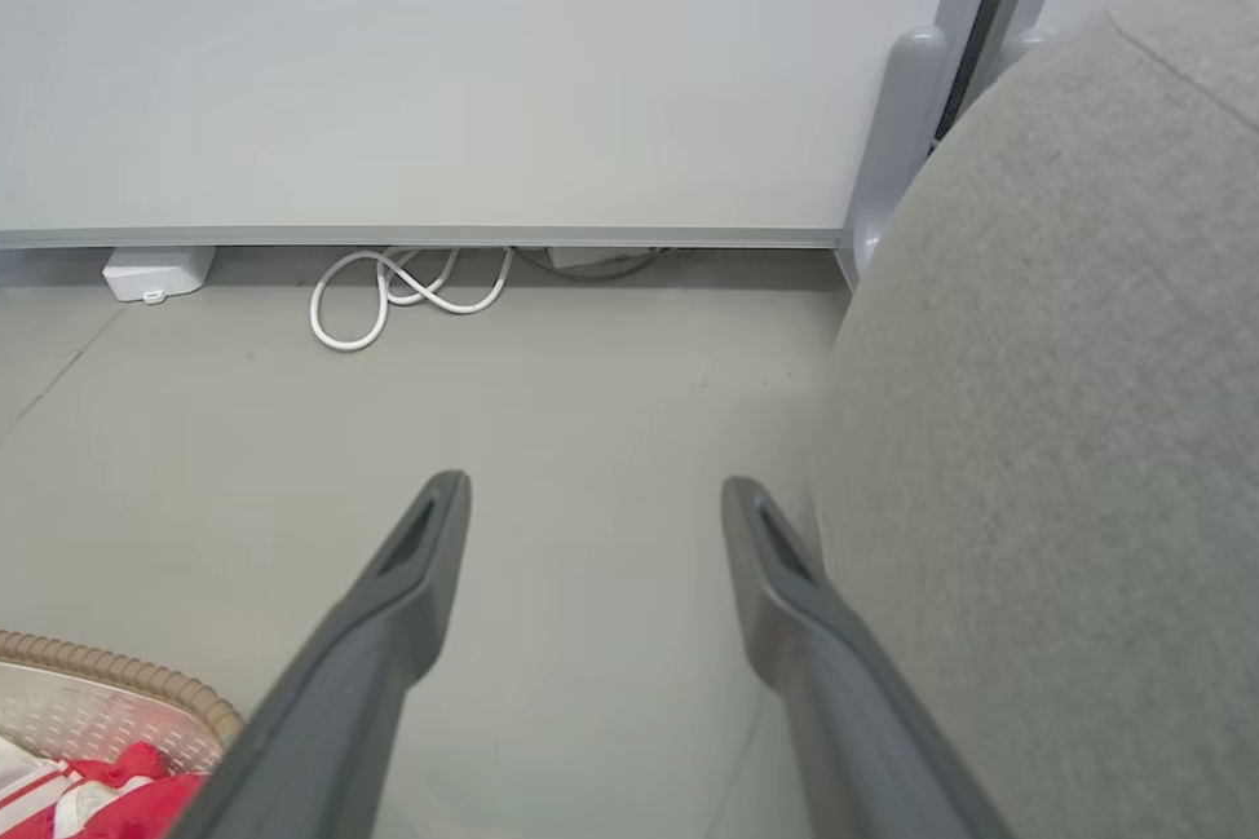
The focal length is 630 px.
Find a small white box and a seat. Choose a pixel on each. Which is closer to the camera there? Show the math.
Small white box: at (153, 272), depth: about 64.6 cm
Seat: at (1135, 451), depth: about 12.5 cm
Compare the depths: 12.5 < 64.6
Closer to the camera: seat
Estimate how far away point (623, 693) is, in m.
0.388
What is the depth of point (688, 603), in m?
0.426
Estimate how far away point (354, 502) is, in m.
0.486
